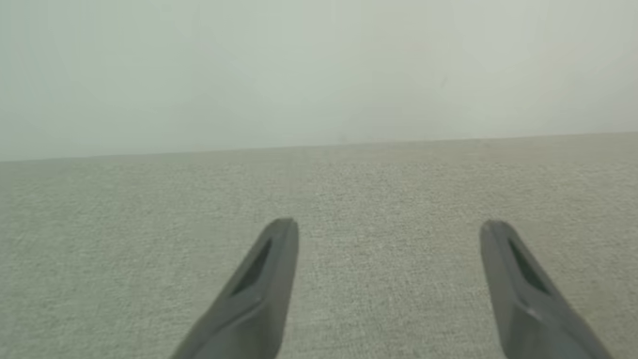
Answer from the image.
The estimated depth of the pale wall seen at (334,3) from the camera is 479 mm.
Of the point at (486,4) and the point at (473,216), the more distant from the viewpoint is the point at (486,4).
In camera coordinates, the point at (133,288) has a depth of 202 mm.
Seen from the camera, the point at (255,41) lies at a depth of 487 mm.
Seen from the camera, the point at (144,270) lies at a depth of 212 mm.
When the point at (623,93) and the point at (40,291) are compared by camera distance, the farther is the point at (623,93).
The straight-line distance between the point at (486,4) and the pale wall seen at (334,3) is 166 mm.
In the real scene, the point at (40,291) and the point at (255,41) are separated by 344 mm, point to point.
